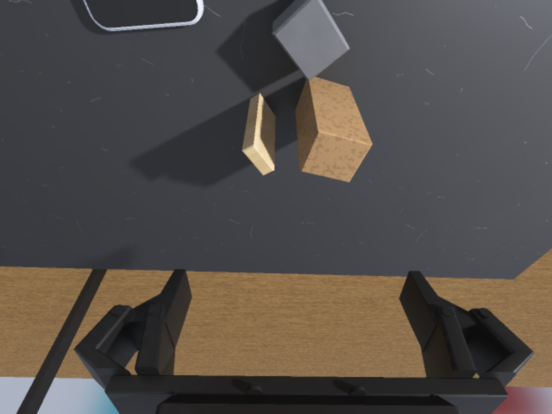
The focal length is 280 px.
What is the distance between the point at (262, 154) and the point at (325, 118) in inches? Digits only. 1.7
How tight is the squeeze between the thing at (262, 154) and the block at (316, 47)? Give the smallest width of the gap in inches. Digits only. 1.5
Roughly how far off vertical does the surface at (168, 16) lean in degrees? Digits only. 90
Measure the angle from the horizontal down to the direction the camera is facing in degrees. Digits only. 44
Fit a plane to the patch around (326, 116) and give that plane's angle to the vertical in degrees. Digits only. 0
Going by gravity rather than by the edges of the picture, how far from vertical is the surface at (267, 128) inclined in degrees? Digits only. 0
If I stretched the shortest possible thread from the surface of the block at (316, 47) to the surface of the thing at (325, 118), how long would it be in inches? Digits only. 0.2
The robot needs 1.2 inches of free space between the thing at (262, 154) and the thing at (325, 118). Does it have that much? no
